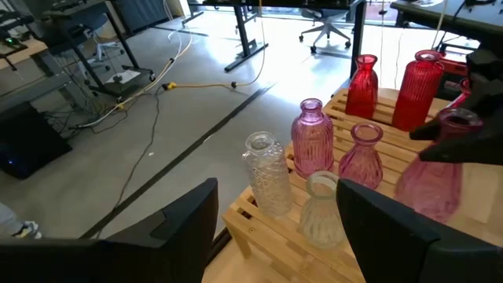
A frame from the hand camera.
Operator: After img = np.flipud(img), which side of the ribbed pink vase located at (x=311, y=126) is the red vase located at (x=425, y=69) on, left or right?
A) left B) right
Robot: B) right
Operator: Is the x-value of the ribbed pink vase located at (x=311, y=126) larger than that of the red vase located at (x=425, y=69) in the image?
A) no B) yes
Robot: A) no
